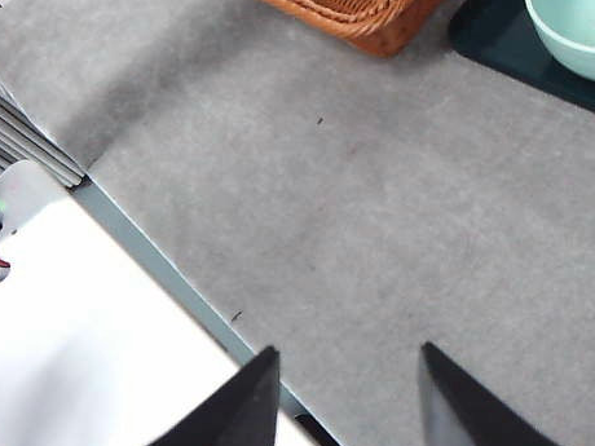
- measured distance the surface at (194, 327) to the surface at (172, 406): 51 mm
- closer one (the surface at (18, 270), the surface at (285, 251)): the surface at (285, 251)
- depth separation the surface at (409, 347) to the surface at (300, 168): 95 mm
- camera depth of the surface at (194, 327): 397 mm
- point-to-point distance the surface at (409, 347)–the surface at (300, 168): 158 mm
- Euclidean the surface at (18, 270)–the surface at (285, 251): 235 mm
